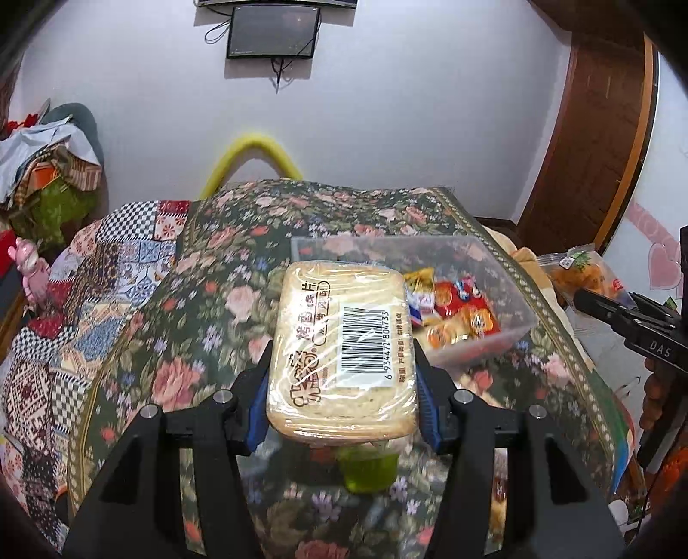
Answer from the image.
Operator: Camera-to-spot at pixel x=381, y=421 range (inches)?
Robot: The scene depth at the spot at pixel x=381, y=421 is 3.1 inches.
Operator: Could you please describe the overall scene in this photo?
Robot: A black gripper holds a plastic-wrapped food pack with a barcode over a table covered in a dark floral cloth. On the table is a clear plastic container with colourful snack packets inside. Behind it are a pale wall with a dark screen mounted on it, a patchwork-patterned fabric on the left and a brown door on the right.
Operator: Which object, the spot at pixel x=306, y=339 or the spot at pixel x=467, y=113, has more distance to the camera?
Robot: Of the spot at pixel x=306, y=339 and the spot at pixel x=467, y=113, the one farther from the camera is the spot at pixel x=467, y=113.
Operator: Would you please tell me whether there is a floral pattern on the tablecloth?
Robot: Yes, there is.
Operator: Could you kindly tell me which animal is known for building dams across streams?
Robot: The beaver.
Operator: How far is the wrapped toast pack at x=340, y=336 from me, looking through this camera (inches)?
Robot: Seen from the camera, the wrapped toast pack at x=340, y=336 lies at a depth of 3.8 inches.
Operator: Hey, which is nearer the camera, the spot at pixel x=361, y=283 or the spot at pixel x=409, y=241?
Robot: Of the spot at pixel x=361, y=283 and the spot at pixel x=409, y=241, the shallower in depth is the spot at pixel x=361, y=283.
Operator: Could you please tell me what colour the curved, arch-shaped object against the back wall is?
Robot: Yellow.
